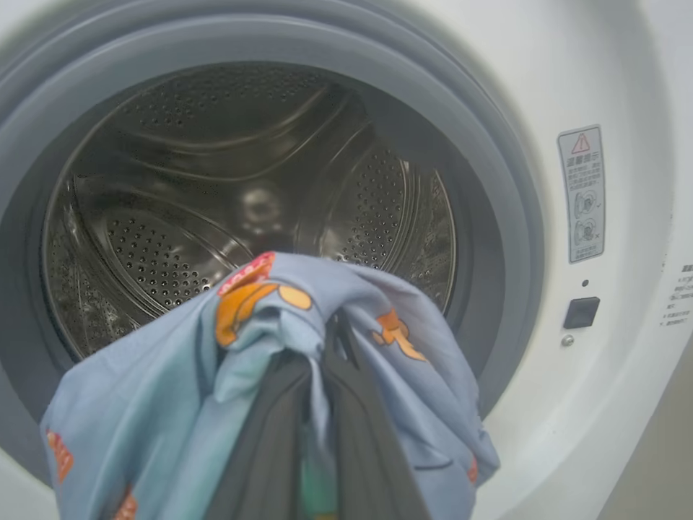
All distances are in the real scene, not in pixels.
The distance separating the spot at (541,362) and the spot at (285,295) is roughly 23 cm.
Subtracting the depth of the spot at (94,83) from that of the spot at (541,362) gives 13 cm.
Relative to the camera, the spot at (543,302) sits at a depth of 23 cm.
As for the spot at (447,440) and the spot at (360,389), the farther away is the spot at (447,440).
The depth of the spot at (371,320) is 10 cm.
From where the picture was taken, the spot at (285,295) is about 8 cm away.
